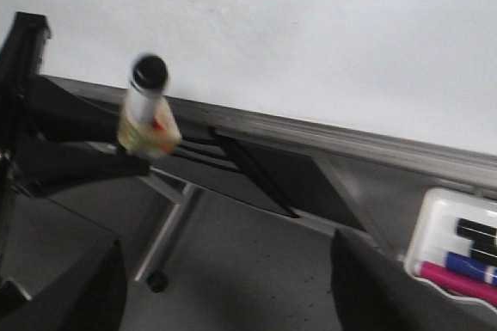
1. Scanning sideways across the image, starting from which edge, left or right, would the whiteboard at x=375, y=41 turn up later?
left
2. If this photo were printed mirror-reversed across a two-page spread, which page would the marker at x=459, y=264 be on, right or left?
left
3. Suppose the whiteboard at x=375, y=41 gets bumped rightward in the photo. Does that move it toward the centre?
no
